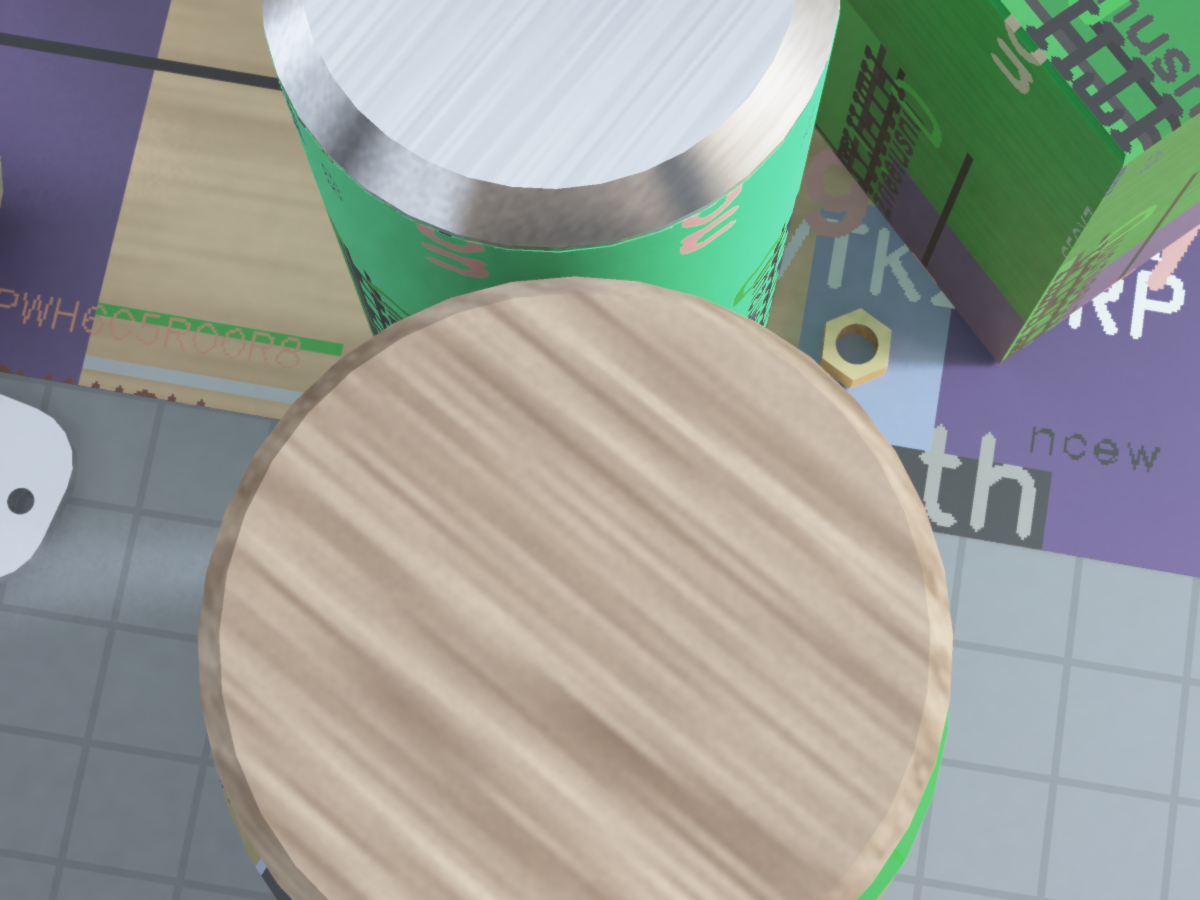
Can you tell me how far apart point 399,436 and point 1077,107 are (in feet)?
0.364

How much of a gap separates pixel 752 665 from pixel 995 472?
16.4cm

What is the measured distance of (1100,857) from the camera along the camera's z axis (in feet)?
1.012

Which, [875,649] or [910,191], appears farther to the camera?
[910,191]

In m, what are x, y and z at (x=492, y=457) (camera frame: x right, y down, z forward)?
(-0.008, 0.001, 0.169)

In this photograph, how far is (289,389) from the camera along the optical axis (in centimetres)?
32.5

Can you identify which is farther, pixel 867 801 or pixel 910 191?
pixel 910 191

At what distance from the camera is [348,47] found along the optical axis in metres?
0.193

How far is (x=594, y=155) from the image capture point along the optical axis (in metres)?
0.191

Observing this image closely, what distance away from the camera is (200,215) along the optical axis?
0.332m

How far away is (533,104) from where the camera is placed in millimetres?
192

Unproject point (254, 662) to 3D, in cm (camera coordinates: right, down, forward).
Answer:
(-2.6, 1.6, 16.6)

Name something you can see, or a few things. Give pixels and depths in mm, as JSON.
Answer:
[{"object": "can", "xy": [555, 140], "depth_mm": 191}, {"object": "nut", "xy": [864, 329], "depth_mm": 323}]

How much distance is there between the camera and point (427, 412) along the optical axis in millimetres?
170

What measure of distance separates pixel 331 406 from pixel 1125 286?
0.617 feet

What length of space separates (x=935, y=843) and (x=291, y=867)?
16.5cm

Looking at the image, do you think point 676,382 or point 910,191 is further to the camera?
point 910,191

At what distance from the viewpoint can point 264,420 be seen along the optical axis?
32.4 cm
